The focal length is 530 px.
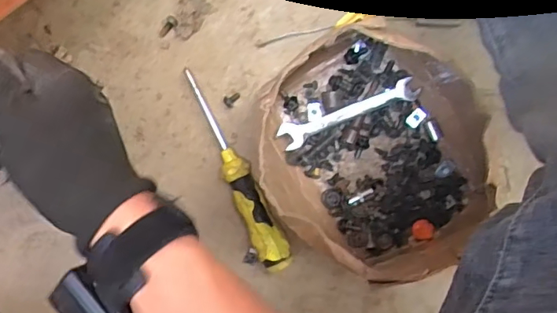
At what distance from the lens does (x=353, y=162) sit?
19.63 inches

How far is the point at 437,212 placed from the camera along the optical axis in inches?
19.57

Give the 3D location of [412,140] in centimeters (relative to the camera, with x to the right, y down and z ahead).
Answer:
(12.4, -1.5, 48.7)

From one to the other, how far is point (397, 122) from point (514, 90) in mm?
196

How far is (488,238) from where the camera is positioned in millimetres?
271

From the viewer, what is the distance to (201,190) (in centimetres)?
51.3

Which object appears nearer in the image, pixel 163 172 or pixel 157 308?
pixel 157 308

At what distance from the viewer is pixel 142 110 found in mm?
508

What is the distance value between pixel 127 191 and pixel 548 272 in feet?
0.682

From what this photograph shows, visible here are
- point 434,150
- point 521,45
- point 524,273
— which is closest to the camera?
point 524,273

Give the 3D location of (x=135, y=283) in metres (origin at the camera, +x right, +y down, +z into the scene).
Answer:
(-0.073, 0.065, 0.268)

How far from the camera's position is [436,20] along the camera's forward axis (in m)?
0.480

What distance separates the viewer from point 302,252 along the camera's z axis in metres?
0.511

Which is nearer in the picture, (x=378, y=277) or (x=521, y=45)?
(x=521, y=45)

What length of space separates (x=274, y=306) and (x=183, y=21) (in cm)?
28.4

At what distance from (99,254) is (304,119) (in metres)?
0.265

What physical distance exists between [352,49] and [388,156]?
104 mm

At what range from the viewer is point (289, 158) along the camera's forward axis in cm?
48.9

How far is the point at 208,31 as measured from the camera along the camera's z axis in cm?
50.0

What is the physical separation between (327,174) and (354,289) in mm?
113

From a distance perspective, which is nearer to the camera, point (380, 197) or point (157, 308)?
point (157, 308)

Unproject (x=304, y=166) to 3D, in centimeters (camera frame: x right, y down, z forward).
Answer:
(2.4, 0.9, 49.6)

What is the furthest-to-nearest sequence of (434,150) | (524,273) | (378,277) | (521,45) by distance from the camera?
(434,150) → (378,277) → (521,45) → (524,273)
